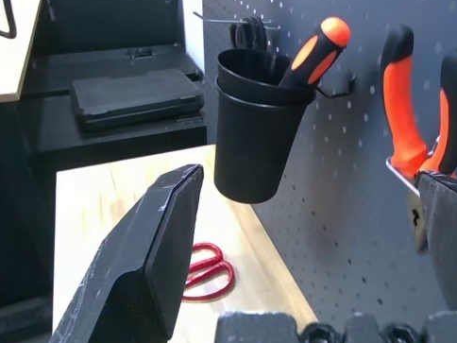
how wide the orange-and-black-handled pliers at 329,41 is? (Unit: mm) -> 23 millimetres
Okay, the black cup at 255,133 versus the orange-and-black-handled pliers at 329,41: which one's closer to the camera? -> the orange-and-black-handled pliers
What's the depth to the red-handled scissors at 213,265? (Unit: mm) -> 512 millimetres
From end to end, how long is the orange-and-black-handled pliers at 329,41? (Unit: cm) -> 5.7 centimetres
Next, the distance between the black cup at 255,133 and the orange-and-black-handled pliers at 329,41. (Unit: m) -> 0.088 metres
